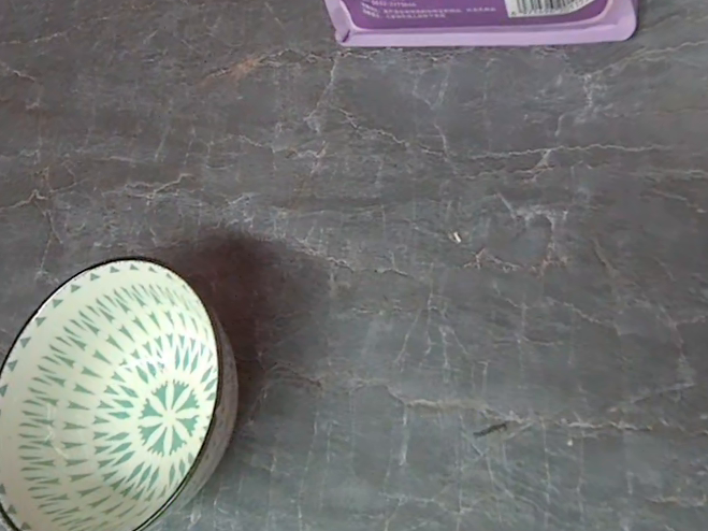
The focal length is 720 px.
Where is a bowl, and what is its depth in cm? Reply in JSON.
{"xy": [114, 402], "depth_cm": 36.1}
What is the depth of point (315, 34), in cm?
43.9
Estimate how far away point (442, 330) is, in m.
0.341
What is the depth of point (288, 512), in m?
0.328
